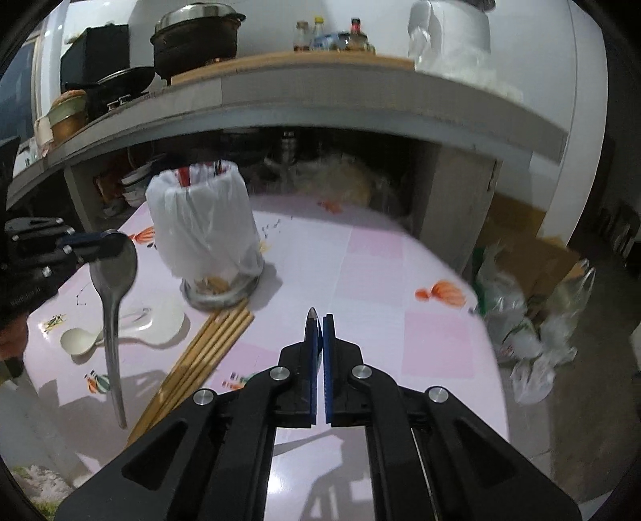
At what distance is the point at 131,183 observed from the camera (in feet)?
2.348

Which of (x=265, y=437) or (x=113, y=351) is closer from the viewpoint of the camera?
(x=265, y=437)

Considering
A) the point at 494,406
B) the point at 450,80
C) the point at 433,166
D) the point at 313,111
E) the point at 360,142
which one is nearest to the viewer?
the point at 494,406

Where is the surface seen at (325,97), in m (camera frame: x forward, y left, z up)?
(0.305, -0.013, 0.248)

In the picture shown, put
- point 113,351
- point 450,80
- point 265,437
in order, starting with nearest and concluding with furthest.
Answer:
point 265,437 < point 113,351 < point 450,80

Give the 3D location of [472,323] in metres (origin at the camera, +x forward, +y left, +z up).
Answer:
(0.295, -0.222, -0.084)

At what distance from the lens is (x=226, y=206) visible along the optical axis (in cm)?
24.3

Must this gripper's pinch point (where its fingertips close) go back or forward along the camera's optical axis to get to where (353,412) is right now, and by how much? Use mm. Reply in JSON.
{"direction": "back", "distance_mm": 63}

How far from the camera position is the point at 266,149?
84.9 cm

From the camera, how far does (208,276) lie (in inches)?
10.87

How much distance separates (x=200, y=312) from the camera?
0.308m

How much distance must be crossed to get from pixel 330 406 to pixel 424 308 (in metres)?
0.288

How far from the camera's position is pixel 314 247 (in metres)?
0.419

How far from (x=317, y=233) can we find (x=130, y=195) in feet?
2.669

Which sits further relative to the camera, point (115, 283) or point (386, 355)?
point (386, 355)

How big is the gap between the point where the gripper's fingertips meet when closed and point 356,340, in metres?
0.169

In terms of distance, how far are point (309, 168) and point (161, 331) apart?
445 millimetres

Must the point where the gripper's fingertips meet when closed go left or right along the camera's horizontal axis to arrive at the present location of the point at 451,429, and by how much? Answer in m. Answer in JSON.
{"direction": "right", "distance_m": 0.035}

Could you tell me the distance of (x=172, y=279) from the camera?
13.89 inches

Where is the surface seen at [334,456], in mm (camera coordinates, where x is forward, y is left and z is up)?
(177, -16, -178)

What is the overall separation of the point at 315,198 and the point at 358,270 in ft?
0.772

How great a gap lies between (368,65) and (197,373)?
18.02 inches

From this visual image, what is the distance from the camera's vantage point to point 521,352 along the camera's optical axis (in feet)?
1.948

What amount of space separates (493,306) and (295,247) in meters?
0.514

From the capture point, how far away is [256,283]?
348mm

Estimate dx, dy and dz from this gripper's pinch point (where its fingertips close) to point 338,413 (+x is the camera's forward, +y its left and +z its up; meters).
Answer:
(-0.063, -0.006, -0.010)

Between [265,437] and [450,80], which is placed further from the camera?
[450,80]
